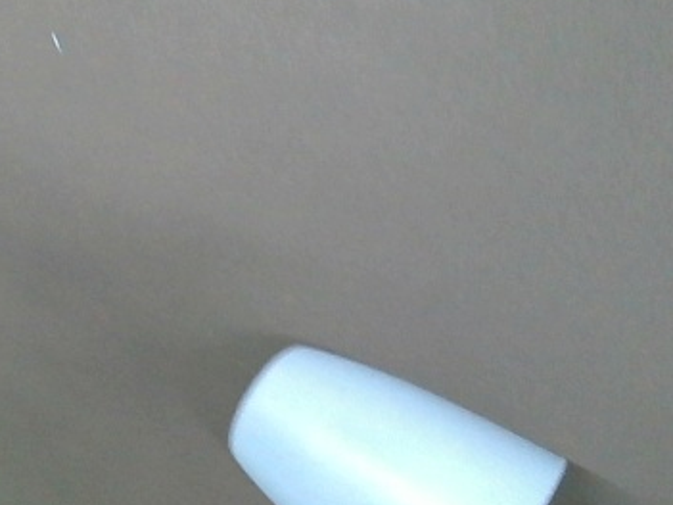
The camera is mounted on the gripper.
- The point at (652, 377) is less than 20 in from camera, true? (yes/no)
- Yes.
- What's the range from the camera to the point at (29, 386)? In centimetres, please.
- 36.3 cm.
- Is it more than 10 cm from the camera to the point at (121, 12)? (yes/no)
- Yes.
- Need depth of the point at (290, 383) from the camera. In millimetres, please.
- 278 mm.
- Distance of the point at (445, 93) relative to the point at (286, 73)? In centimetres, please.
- 6.7 cm.
